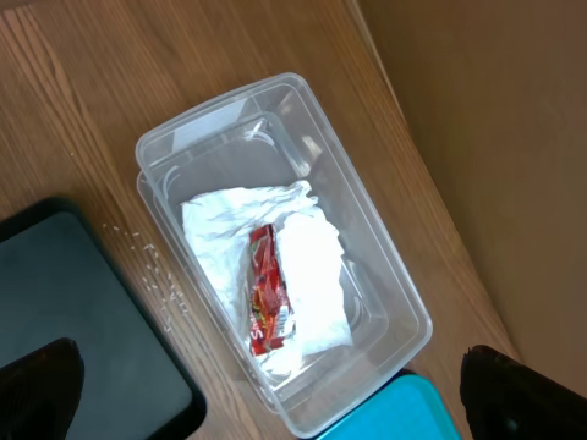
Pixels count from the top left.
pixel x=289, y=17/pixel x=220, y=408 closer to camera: pixel x=220, y=408
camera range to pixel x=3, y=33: 39.4 centimetres
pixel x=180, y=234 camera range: 40.1 centimetres
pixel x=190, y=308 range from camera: 43.6 centimetres
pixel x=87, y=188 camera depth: 40.9 centimetres
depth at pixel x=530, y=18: 39.1 centimetres
